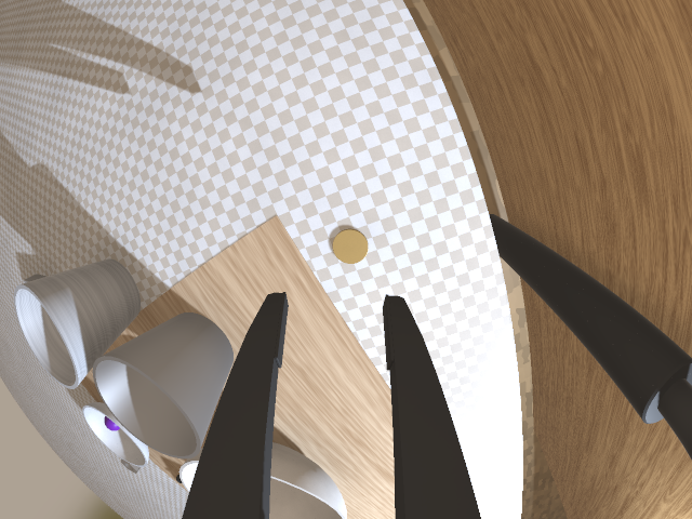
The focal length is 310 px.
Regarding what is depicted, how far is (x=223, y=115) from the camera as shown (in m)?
0.174

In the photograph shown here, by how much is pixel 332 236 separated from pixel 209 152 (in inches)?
3.91

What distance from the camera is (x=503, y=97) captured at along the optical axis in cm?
56.4

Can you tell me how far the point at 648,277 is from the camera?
28.0 cm

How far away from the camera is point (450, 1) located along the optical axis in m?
0.537

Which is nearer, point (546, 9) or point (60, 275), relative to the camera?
point (60, 275)

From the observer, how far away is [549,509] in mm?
1439

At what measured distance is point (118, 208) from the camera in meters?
0.205

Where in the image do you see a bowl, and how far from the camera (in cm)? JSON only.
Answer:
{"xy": [288, 495], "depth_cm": 28.5}

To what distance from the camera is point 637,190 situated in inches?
10.36

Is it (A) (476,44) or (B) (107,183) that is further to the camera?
(A) (476,44)

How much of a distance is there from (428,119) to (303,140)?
0.245 feet

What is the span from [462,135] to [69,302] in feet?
0.903

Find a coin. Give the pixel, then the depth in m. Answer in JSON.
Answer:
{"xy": [350, 245], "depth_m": 0.190}

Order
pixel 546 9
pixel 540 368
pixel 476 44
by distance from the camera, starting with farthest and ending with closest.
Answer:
pixel 540 368 → pixel 476 44 → pixel 546 9

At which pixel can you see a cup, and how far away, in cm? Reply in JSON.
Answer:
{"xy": [178, 371], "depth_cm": 16.0}

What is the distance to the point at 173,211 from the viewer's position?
20.0 cm

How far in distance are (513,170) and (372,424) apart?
2.328ft

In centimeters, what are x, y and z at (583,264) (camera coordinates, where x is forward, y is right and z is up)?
(47.4, 45.5, -0.9)

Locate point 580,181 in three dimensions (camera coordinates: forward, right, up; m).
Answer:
(0.402, 0.388, 0.130)
